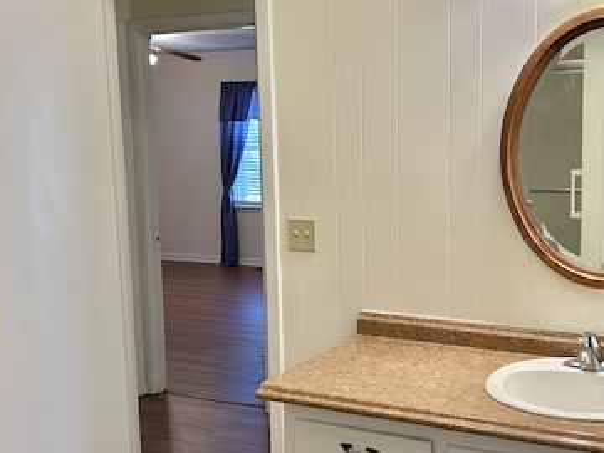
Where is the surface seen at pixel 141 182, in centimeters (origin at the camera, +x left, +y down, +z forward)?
(90, -25, 450)

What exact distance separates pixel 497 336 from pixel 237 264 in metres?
6.93

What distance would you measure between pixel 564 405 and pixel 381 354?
55 centimetres

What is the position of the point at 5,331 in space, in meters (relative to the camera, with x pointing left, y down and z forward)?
(0.97, 0.35, 2.64)

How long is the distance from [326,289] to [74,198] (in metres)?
0.99

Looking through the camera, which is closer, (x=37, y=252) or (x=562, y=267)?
(x=562, y=267)

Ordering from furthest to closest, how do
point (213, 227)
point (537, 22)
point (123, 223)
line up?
point (213, 227) → point (123, 223) → point (537, 22)

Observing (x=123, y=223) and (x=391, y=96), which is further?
(x=123, y=223)

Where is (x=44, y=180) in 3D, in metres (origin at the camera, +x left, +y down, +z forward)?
(0.88, -0.16, 2.76)

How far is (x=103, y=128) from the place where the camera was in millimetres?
2996

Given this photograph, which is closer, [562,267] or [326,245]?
[562,267]

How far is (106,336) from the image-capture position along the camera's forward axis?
305cm

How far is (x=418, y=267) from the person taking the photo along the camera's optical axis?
7.98ft

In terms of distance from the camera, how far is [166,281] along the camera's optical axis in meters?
8.36

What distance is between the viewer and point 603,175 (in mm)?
2138

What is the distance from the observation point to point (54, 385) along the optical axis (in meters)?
2.82

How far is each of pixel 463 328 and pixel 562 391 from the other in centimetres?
39

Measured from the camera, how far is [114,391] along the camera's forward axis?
3092 millimetres

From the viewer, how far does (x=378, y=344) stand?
2.42 metres

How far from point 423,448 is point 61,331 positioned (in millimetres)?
1508

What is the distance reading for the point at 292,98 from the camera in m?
2.61

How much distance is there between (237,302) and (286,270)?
4.54m

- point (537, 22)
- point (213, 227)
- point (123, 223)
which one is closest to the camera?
point (537, 22)
